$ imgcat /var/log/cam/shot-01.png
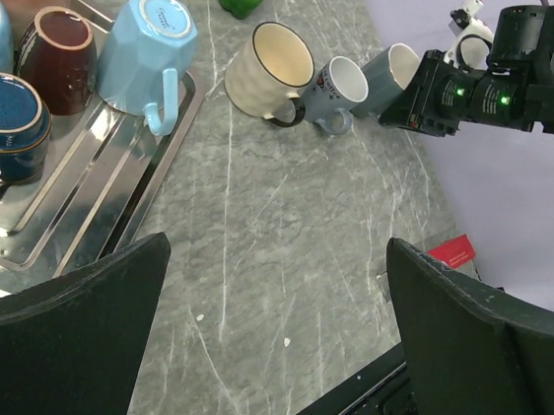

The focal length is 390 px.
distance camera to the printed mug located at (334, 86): 49 centimeters
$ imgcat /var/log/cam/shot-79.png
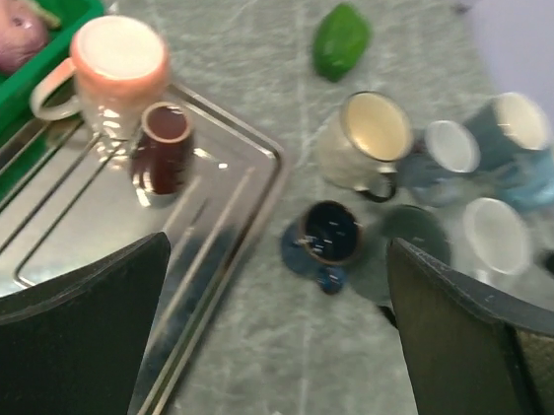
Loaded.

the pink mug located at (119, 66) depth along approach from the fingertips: 22 centimeters
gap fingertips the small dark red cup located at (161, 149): 22 centimeters
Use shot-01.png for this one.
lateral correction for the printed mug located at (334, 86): right
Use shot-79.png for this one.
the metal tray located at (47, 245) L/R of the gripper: left
